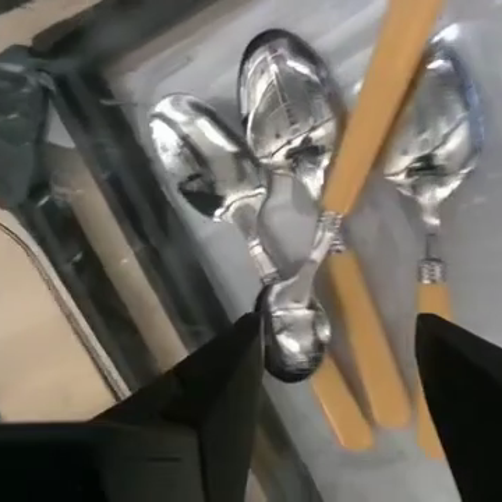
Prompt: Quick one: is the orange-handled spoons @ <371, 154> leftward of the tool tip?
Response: No

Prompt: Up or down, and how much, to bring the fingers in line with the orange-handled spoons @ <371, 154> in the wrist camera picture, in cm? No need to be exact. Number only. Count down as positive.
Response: -3

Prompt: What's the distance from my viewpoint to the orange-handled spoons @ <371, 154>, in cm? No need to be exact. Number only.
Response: 16

